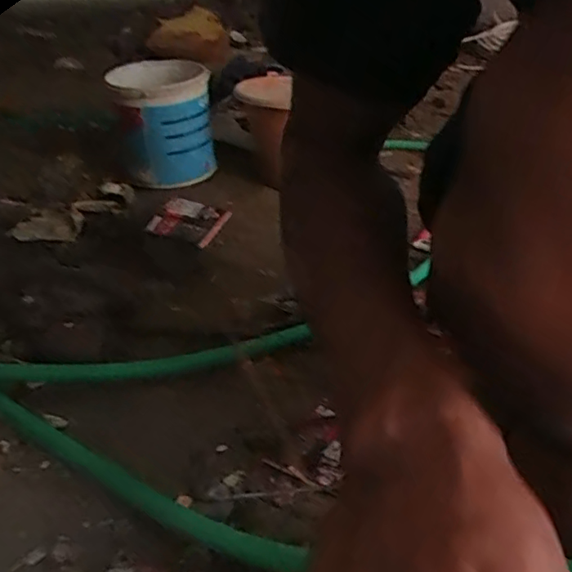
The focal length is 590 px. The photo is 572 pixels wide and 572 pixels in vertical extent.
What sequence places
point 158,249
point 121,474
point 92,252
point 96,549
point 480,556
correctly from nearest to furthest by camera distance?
point 480,556
point 96,549
point 121,474
point 92,252
point 158,249

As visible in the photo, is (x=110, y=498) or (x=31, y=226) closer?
(x=110, y=498)

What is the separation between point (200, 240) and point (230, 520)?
42.8 cm

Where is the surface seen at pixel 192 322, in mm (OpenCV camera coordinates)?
(-125, 49, 783)

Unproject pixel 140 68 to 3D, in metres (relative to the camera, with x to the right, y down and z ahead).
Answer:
(-0.260, -0.391, 1.053)

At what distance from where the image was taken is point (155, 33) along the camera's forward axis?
1.690 m

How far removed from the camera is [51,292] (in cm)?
67.9

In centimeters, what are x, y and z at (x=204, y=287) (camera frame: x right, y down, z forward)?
(-11.3, 0.2, 81.3)

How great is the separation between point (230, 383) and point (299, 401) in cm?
8.1

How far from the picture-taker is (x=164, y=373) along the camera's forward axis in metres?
0.628

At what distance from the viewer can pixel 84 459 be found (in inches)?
20.89

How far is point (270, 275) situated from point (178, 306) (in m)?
0.143

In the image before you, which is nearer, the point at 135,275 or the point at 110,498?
the point at 110,498

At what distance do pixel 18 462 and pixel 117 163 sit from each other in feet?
2.522

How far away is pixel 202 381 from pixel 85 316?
0.174 m

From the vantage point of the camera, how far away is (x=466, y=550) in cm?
17.0

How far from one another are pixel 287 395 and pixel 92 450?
0.651 feet

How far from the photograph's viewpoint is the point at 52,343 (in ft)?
2.196

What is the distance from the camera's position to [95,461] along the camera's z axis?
1.746 ft

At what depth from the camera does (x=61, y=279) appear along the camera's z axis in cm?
70.7

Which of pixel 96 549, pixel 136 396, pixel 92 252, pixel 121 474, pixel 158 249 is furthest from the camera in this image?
pixel 158 249

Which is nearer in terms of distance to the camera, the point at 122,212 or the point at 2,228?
the point at 2,228

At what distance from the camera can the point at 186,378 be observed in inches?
24.81
